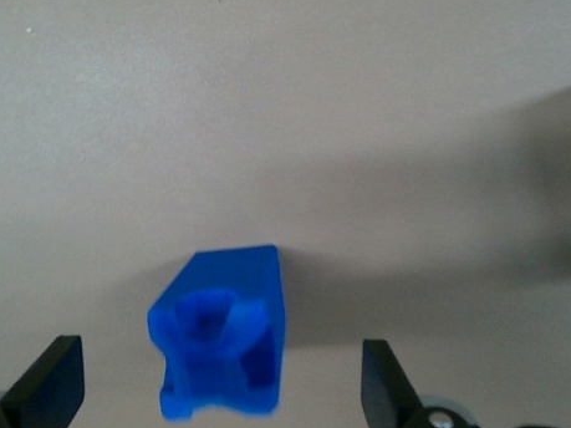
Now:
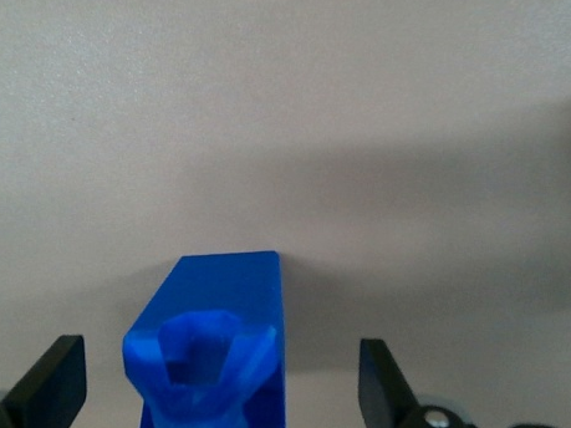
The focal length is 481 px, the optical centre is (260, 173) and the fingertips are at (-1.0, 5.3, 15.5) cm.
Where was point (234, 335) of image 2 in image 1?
[232, 306]
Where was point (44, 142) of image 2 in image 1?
[78, 161]
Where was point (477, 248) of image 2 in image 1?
[448, 236]
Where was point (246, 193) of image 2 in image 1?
[247, 197]
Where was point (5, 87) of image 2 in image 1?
[46, 118]
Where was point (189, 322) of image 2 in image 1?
[198, 299]
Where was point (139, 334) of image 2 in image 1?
[159, 307]
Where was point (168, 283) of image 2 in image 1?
[183, 271]
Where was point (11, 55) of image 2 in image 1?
[50, 91]
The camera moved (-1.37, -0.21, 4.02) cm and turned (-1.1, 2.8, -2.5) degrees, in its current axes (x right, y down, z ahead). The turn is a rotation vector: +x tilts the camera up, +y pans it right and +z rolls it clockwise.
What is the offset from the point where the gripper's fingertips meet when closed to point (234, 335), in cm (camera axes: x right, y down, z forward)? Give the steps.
Same point in image 1: (232, 306)
Lens distortion: small
Corrected for the turn = (232, 306) rotated by (1.1, -2.8, 2.5) degrees = (203, 295)
Shift in y = 295 − 335 = -40 px
Pixels from centre = 295 − 173 = 122 px
Depth = (focal length × move down − pixels from centre × move ahead) ÷ shift = (481 × (-0.21) − 122 × 4.02) ÷ (-40) = (-101.01 − 490.44) ÷ (-40) = -591.45 ÷ (-40) = 14.8 cm
Right of the camera = (x − centre x) × depth ÷ focal length = (234 − 260) × 14.8 ÷ 481 = -0.8 cm
Down from the camera = (y − centre y) × depth ÷ focal length = (335 − 173) × 14.8 ÷ 481 = 5.0 cm
Offset = (right, down, depth) − fingertips = (-0.8, 5.0, 14.8) − (-1.0, 5.3, 15.5) = (0.2, -0.3, -0.7) cm
Between the fingers? yes
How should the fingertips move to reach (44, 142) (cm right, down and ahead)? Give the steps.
Same point in image 1: (78, 161)
Lens distortion: small
Corrected for the turn = (78, 161) rotated by (1.1, -2.8, 2.5) degrees = (51, 143)
Shift in x = 51 − 44 = 7 px, too small to triangulate
Depth by eye ≈ 21.6 cm
Right of the camera = (x − centre x) × depth ÷ focal length = (44 − 260) × 21.6 ÷ 481 = -9.7 cm
Down from the camera = (y − centre y) × depth ÷ focal length = (142 − 173) × 21.6 ÷ 481 = -1.4 cm
Offset = (right, down, depth) − fingertips = (-9.7, -1.4, 21.6) − (-1.0, 5.3, 15.5) = (-8.7, -6.7, 6.1) cm
Between the fingers? no
